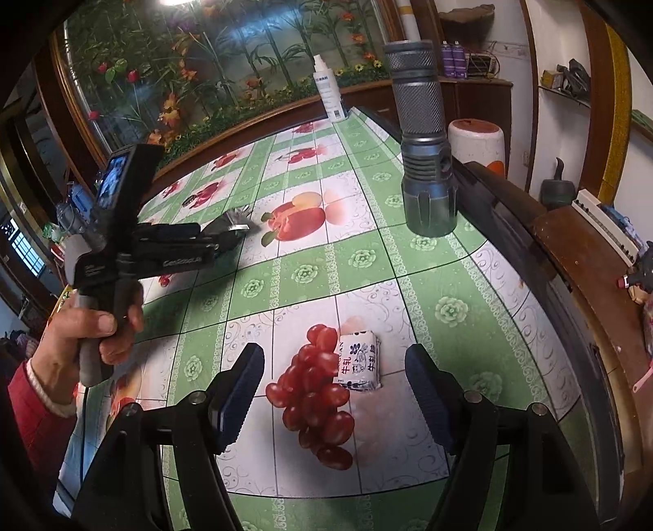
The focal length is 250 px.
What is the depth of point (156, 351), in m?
0.20
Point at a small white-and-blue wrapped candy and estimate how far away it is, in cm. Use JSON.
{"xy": [359, 362], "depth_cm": 13.2}
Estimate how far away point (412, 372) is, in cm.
10.2
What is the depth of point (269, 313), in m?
0.19
